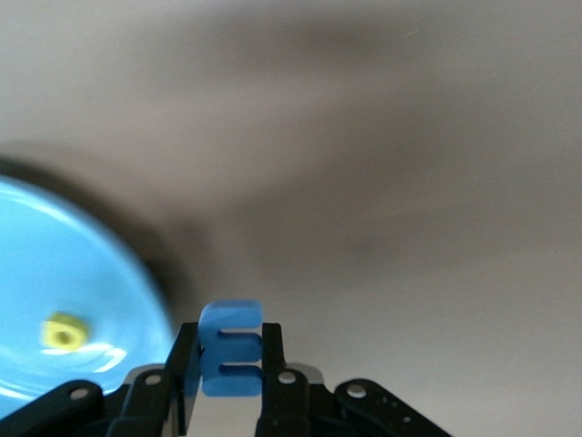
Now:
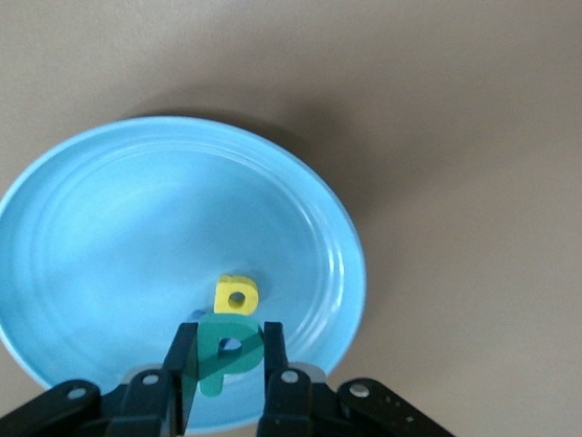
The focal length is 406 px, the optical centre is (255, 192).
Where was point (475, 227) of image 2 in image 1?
[304, 345]
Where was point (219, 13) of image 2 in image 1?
[79, 89]
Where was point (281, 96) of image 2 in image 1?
[131, 181]
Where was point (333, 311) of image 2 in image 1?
hidden
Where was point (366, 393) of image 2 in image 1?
on the gripper
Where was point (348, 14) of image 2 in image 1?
[207, 128]
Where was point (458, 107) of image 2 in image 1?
[304, 241]
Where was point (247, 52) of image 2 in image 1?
[102, 132]
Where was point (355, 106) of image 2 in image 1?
[202, 210]
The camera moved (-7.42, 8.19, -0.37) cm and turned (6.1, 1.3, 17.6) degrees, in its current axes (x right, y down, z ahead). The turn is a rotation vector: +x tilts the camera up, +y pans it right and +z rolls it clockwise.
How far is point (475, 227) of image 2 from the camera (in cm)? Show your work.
Same point in image 1: (304, 345)
Lens distortion: small
With the camera's turn undone = (304, 345) rotated by (-6.1, -1.3, -17.6) degrees = (349, 373)
Disparity in y = 373 - 227 = 146 px
Pixels from centre = 373 - 192 = 181 px
Depth = (focal length * move down - pixels from centre * move ahead) / disparity = (406 * 8.19 - 181 * (-0.37)) / 146 = (3325.14 - (-66.97)) / 146 = 3392.11 / 146 = 23.2 cm
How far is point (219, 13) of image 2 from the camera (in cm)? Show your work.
Same point in image 1: (79, 89)
Lens distortion: small
With the camera's turn undone = (79, 89) rotated by (-6.1, -1.3, -17.6) degrees = (54, 191)
Disparity in y = 191 - 13 = 178 px
Pixels from centre = 191 - 192 = -1 px
Depth = (focal length * move down - pixels from centre * move ahead) / disparity = (406 * 8.19 - (-1) * (-0.37)) / 178 = (3325.14 - 0.37) / 178 = 3324.77 / 178 = 18.7 cm
